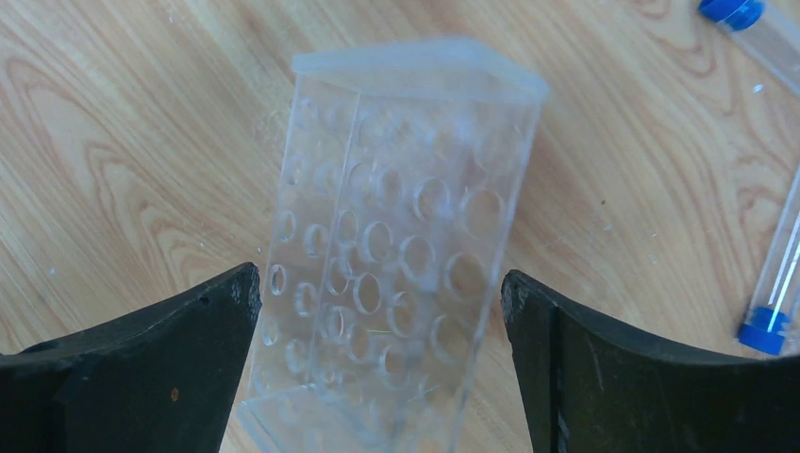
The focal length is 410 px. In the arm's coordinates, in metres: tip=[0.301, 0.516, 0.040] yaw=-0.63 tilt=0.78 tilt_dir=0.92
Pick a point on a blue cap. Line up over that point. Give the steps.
Blue cap: pixel (765, 340)
Going straight down, the gripper lands at: (380, 266)
Error right in the image: about 0.154 m
Error up in the image: about -0.031 m
Image right, in the arm's axes = (cos(yaw), sin(yaw)) = (cos(-0.63), sin(-0.63)) = (0.808, -0.589)
Image up, in the arm's axes = (-sin(yaw), cos(yaw)) = (0.589, 0.808)
Move = error right * image right + error up * image up = 0.154 * (0.808, -0.589) + (-0.031) * (0.589, 0.808) = (0.106, -0.116) m
Goal = tip + move = (0.301, 0.516) + (0.106, -0.116) = (0.407, 0.400) m
Distance to move = sqrt(0.106^2 + (-0.116)^2) = 0.157 m
Lined up before the move (within 0.02 m)? 0.157 >= 0.02, so no
